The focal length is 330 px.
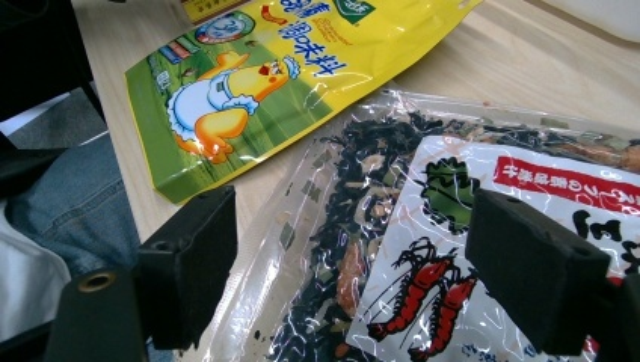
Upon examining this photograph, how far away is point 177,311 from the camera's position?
0.064 m

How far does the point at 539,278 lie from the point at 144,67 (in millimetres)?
247

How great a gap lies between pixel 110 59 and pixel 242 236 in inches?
8.34

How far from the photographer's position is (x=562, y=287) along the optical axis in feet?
0.205

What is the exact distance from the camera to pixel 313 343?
120mm

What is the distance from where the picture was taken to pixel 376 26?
0.203 metres

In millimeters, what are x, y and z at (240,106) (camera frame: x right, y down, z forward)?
(-43, -40, 176)

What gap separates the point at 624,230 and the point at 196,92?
0.672ft

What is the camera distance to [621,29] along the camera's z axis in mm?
172

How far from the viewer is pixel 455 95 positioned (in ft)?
0.600

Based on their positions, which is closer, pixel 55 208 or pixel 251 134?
pixel 251 134

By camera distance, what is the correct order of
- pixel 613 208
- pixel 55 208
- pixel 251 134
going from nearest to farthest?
1. pixel 613 208
2. pixel 251 134
3. pixel 55 208

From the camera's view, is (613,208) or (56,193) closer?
(613,208)

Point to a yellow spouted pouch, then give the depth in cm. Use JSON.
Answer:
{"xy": [264, 68], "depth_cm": 18.7}

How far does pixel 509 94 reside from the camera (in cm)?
17.6

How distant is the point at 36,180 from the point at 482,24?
0.443m

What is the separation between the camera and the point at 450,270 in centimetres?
12.0

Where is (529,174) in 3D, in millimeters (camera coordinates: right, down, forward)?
(86, -3, 134)
